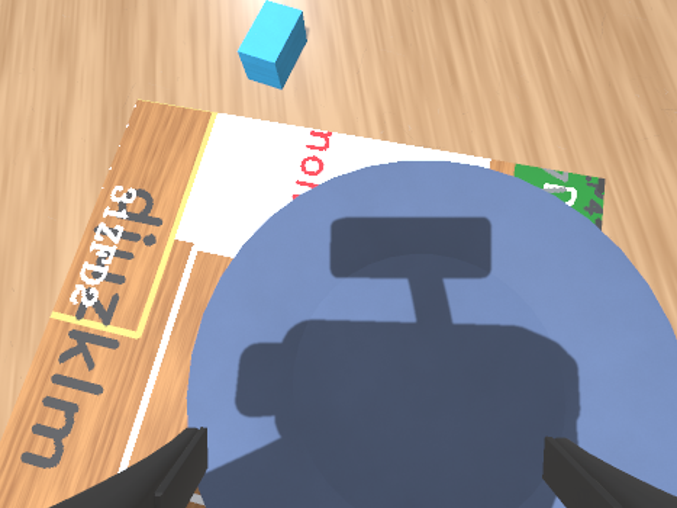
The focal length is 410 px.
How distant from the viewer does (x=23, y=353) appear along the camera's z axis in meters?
0.227

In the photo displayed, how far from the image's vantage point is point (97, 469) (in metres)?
0.206

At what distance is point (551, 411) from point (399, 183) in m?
0.137

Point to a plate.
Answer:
(429,362)

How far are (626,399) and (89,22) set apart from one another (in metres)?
0.399

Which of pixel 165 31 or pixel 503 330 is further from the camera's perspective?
pixel 165 31

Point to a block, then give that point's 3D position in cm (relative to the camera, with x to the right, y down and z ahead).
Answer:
(273, 44), at (-3.9, -12.5, 24.6)

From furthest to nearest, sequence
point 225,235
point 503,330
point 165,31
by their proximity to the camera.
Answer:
point 165,31, point 225,235, point 503,330

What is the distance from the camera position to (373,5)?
28.1 centimetres

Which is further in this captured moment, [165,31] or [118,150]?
[165,31]

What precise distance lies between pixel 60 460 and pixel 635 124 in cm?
37.0

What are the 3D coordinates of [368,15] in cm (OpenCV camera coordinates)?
(2.0, -16.0, 27.9)

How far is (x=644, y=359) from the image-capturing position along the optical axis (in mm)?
195

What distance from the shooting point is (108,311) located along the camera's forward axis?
22.9cm

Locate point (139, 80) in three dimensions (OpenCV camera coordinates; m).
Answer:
(-0.133, -0.116, 0.274)

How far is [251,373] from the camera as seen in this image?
205mm

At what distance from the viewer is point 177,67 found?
275 millimetres

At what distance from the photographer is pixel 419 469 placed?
0.196 metres

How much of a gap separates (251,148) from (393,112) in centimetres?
9.1
